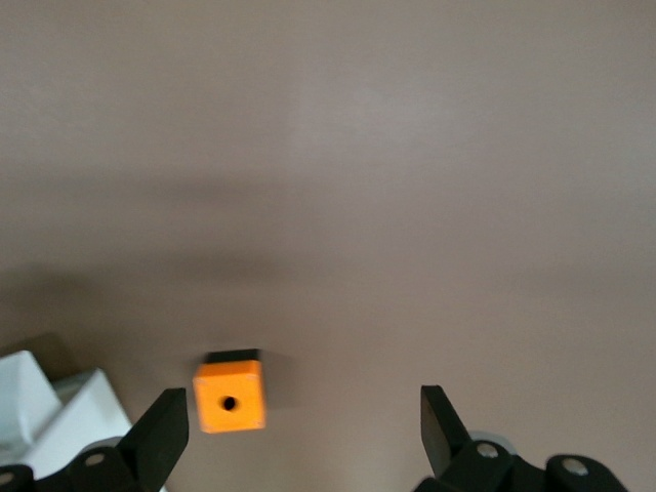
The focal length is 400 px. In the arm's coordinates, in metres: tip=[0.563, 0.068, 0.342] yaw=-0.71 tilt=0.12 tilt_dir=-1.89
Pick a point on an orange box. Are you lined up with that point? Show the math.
Orange box: at (229, 383)
Going straight down, the gripper lands at: (305, 231)
Error right in the picture: about -0.097 m
Error up in the picture: about -0.173 m
Picture right, in the arm's axes = (cos(yaw), sin(yaw)) = (cos(-0.71), sin(-0.71)) = (0.758, -0.652)
Picture up, in the arm's axes = (-sin(yaw), cos(yaw)) = (0.652, 0.758)
Move = error right * picture right + error up * picture up = -0.097 * (0.758, -0.652) + (-0.173) * (0.652, 0.758) = (-0.186, -0.068) m
Goal = tip + move = (0.563, 0.068) + (-0.186, -0.068) = (0.377, 0.000) m
Length of the move = sqrt((-0.186)^2 + (-0.068)^2) = 0.198 m
Lined up (within 0.02 m)? 0.198 >= 0.02, so no
